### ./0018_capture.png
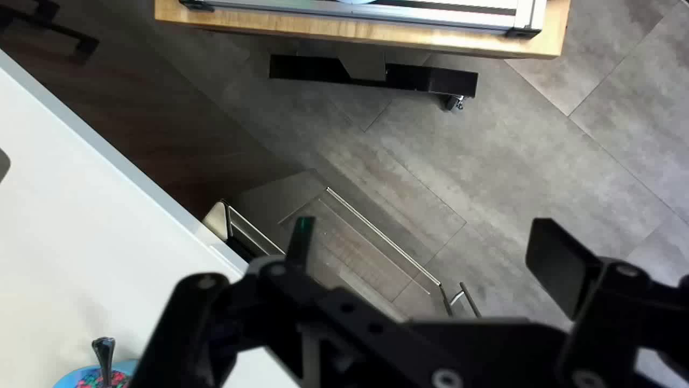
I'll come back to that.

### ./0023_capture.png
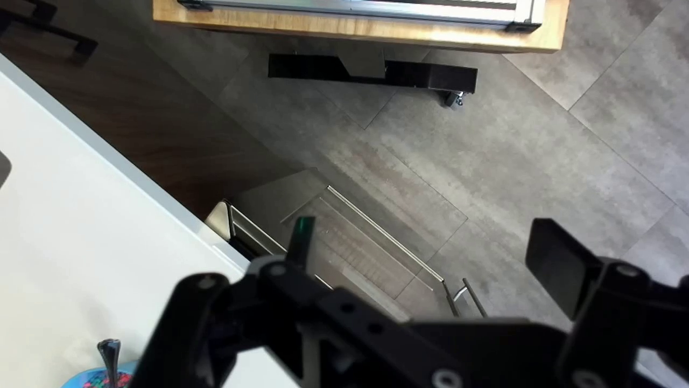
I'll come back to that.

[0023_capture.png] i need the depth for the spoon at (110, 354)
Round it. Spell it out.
Forty-eight centimetres.
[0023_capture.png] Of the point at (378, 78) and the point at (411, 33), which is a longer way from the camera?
The point at (378, 78).
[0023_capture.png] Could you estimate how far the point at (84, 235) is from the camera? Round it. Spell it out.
Fifty-two centimetres.
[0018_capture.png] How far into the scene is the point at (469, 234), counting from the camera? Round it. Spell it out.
One hundred twenty-eight centimetres.
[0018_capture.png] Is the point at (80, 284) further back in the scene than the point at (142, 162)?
No.
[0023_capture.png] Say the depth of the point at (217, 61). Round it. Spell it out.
One hundred thirty-two centimetres.
